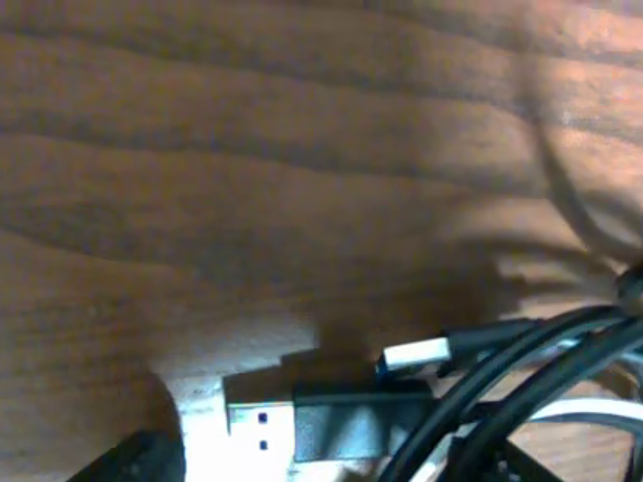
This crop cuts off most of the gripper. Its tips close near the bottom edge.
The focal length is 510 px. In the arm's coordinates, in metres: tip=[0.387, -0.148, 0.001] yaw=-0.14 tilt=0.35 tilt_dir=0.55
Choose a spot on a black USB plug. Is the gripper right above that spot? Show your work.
Black USB plug: at (260, 423)
Going straight down, the gripper lands at: (312, 459)
Error right in the picture ≈ -0.009 m
Error up in the picture ≈ 0.005 m
Picture right, in the arm's axes = (cos(yaw), sin(yaw)) = (cos(-0.14), sin(-0.14)) = (0.990, -0.140)
Picture up, in the arm's axes = (-sin(yaw), cos(yaw)) = (0.140, 0.990)
Move = error right × picture right + error up × picture up = -0.009 × (0.990, -0.140) + 0.005 × (0.140, 0.990) = (-0.008, 0.006) m
New position = tip + move = (0.387, -0.148) + (-0.008, 0.006) = (0.379, -0.142) m
Length of the move = √((-0.008)² + 0.006²) = 0.010 m
Lined up (within 0.02 m)? 0.010 < 0.02, so yes
